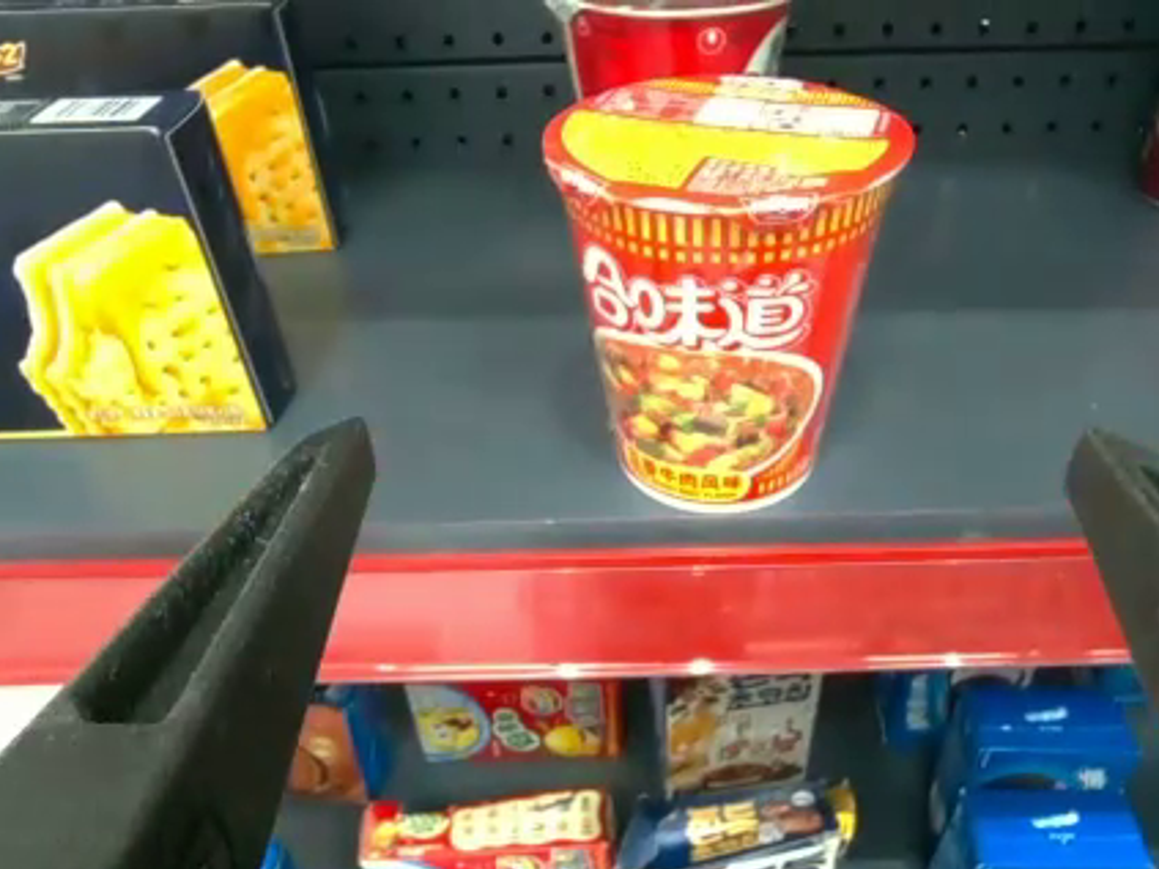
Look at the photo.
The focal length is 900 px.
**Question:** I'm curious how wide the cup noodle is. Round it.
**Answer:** Roughly 7 centimeters

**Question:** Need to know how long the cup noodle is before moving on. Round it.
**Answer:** Roughly 11 centimeters

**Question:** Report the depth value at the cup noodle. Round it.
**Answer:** Roughly 20 centimeters

